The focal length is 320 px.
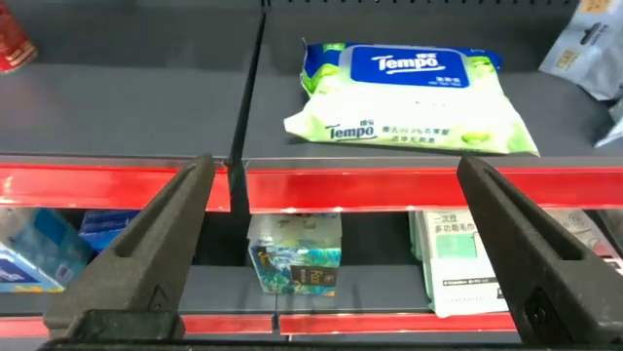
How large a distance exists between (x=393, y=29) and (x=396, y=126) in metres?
0.233

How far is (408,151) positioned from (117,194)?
254mm

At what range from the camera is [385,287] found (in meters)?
0.602

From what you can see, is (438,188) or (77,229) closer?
(438,188)

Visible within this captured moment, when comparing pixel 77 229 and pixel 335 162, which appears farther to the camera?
pixel 77 229

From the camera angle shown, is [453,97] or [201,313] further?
[201,313]

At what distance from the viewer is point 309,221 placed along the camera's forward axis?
46.1 centimetres

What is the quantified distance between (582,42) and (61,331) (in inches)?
17.86

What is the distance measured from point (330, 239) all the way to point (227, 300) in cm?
27.9

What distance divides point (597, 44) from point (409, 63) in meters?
0.213

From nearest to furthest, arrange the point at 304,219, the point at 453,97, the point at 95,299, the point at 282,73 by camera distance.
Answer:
the point at 95,299
the point at 453,97
the point at 282,73
the point at 304,219

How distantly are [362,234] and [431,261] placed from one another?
147 millimetres

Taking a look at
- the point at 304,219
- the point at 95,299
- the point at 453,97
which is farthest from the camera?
the point at 304,219

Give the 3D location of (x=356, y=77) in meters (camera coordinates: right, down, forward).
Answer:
(0.038, -0.080, 0.261)

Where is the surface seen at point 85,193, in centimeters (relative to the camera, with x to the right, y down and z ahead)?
(-19.6, 1.6, 27.6)

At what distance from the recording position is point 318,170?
0.876 feet

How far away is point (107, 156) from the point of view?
275 millimetres

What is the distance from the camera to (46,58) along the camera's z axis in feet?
1.210

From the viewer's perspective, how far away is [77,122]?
11.90 inches

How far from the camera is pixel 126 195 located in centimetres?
27.6

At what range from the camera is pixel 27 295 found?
24.04 inches

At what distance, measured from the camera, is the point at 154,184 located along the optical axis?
10.66 inches

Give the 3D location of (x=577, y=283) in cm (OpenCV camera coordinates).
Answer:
(5.8, 2.3, 6.8)
